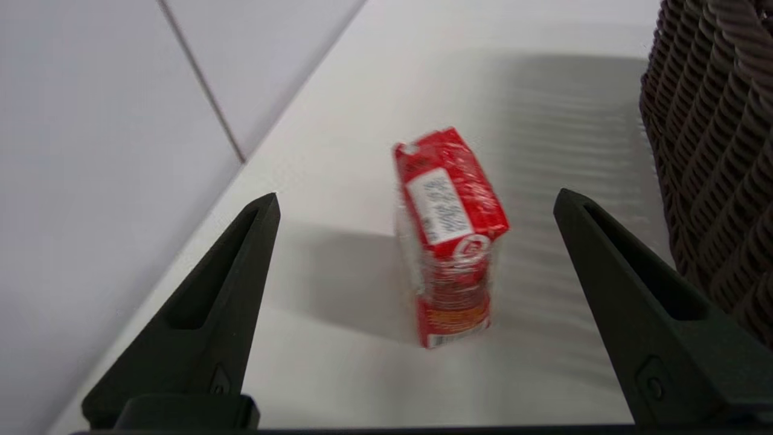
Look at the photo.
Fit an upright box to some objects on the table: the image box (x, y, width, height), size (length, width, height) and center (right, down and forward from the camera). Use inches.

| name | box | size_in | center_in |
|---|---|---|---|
| red white box | [394, 128, 115, 220] | [1.9, 1.2, 3.7] | [0.9, 0.8, 6.3] |

